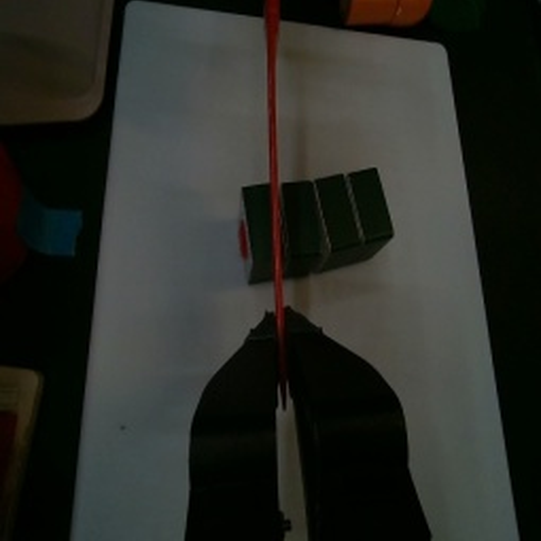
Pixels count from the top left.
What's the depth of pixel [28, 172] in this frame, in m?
Estimated at 0.192 meters.
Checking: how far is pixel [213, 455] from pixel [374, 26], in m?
0.261 meters or so.
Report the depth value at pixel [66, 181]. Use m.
The depth is 0.194 meters.
